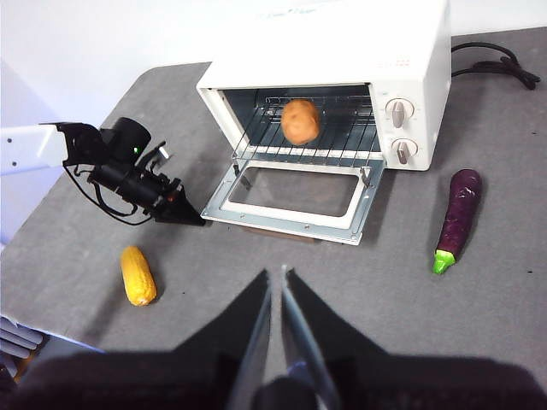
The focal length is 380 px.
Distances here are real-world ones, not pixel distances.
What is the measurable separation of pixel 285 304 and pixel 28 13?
4.458ft

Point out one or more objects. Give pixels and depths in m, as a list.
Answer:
- corn cob [138, 275]: 0.649 m

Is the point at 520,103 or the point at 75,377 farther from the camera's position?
the point at 520,103

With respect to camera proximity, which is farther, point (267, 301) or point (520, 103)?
point (520, 103)

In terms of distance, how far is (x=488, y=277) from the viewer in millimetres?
506

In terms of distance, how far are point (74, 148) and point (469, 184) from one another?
1.826ft

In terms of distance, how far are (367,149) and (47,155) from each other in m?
0.471

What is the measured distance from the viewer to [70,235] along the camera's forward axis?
816 mm

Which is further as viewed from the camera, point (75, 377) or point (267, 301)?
point (267, 301)

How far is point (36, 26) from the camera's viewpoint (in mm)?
1139

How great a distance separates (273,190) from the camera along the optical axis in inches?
28.27

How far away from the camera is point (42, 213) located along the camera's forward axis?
0.892 metres

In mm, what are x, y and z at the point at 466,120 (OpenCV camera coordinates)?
(322, -144, 670)

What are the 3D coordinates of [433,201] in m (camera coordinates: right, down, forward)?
(0.238, -0.004, 0.599)

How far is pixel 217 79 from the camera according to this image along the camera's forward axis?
0.615 m

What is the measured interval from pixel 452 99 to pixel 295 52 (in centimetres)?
31.9

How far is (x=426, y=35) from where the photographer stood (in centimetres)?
51.4

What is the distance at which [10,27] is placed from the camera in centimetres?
117.4
